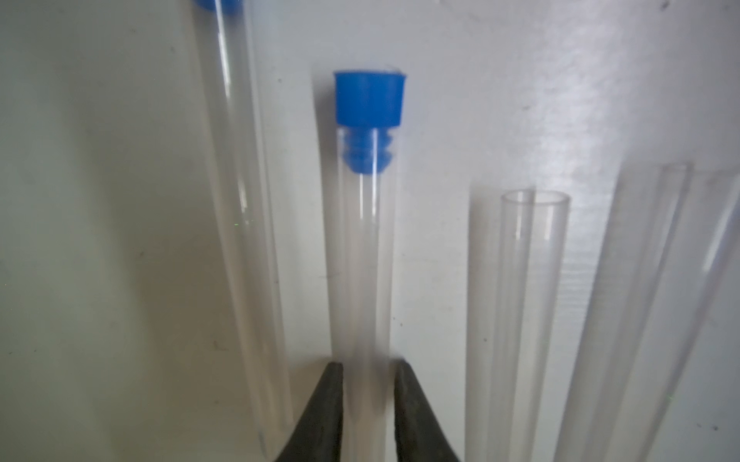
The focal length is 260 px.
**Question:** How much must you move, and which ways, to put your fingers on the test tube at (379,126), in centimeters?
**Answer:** right by 0.2, up by 8.1, forward by 0.5

